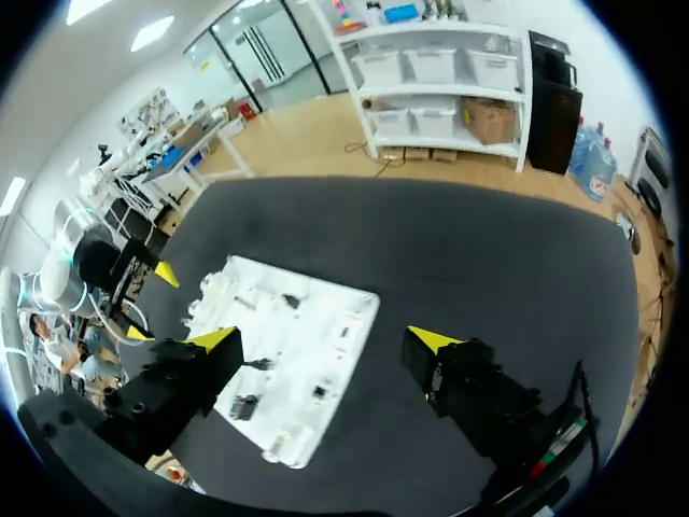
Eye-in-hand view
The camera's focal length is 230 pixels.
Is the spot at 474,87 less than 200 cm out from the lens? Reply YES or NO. YES.
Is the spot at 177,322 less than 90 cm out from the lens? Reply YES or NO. YES.
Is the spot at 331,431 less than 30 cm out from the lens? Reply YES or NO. YES.
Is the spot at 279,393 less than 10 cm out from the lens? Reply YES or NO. NO.
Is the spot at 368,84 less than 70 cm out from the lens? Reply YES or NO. NO.
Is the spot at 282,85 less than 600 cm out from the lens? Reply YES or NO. YES.
